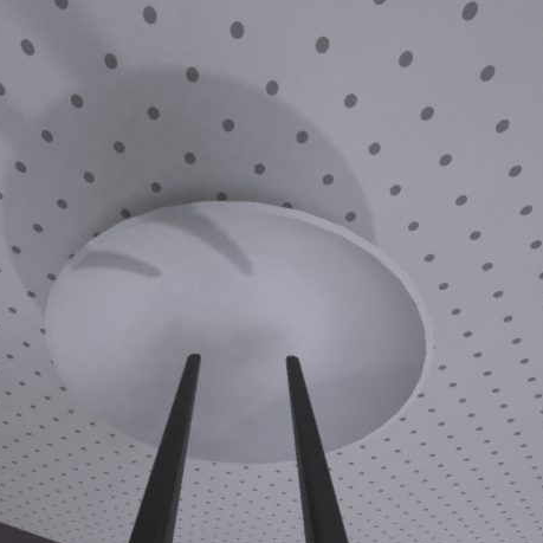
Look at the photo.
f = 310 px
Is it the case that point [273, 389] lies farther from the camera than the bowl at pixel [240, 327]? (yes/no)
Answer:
Yes
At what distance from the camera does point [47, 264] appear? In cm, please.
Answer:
It's about 15.6 cm away.
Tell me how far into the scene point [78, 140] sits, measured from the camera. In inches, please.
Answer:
The depth is 4.9 in.
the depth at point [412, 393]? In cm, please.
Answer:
16.0 cm or so.
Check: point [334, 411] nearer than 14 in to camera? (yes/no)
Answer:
Yes
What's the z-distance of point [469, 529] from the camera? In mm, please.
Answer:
It's about 347 mm away.
